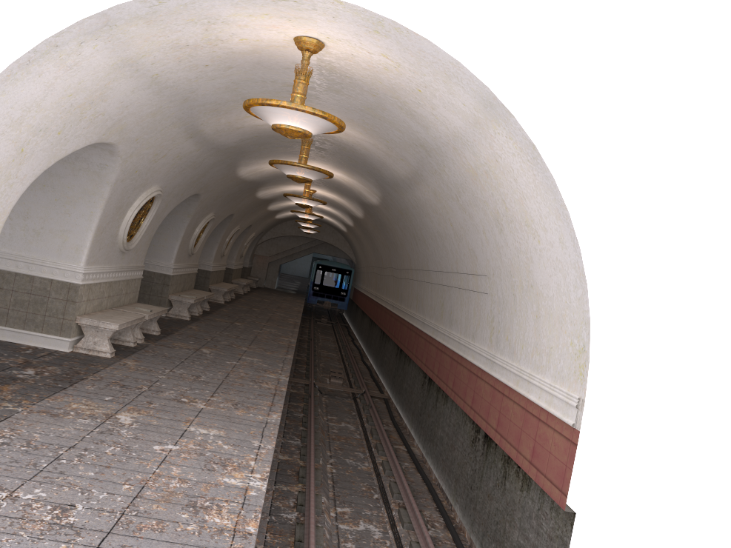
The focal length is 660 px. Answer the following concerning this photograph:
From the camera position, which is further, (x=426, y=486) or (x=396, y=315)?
(x=396, y=315)

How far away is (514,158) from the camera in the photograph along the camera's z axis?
19.5ft

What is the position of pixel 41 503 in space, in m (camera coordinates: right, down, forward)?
(-2.15, 1.53, 4.37)

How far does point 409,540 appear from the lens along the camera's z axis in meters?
7.60

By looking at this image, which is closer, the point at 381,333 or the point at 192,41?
the point at 192,41

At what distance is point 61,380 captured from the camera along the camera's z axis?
768cm

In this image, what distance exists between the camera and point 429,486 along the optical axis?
31.2 ft

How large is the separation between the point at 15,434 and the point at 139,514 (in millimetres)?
1813

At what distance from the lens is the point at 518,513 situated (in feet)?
21.9

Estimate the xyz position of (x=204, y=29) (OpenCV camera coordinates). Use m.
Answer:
(-1.48, -2.24, 6.01)

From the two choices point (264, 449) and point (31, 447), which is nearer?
point (31, 447)

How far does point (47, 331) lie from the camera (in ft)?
30.5

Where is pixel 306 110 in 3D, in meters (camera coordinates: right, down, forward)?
(-0.53, -1.47, 5.90)

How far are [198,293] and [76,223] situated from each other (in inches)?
323

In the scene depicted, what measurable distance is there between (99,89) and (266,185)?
1151 cm

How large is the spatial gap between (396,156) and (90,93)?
463 cm

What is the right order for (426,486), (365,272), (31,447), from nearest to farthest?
(31,447) → (426,486) → (365,272)

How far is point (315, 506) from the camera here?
310 inches

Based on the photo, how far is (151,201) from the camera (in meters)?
11.4

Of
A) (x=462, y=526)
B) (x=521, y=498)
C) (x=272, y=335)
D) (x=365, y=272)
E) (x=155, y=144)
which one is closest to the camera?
(x=521, y=498)

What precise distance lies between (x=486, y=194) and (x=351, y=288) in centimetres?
3008

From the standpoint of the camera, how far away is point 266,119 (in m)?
6.26

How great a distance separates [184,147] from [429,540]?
6.68 metres
